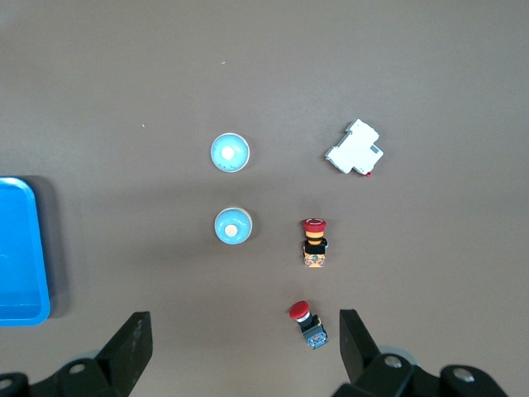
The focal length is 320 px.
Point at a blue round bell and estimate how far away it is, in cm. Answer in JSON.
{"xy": [230, 149], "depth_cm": 49.5}
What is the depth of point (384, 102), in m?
0.51
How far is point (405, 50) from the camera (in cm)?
49.8
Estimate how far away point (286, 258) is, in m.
0.56
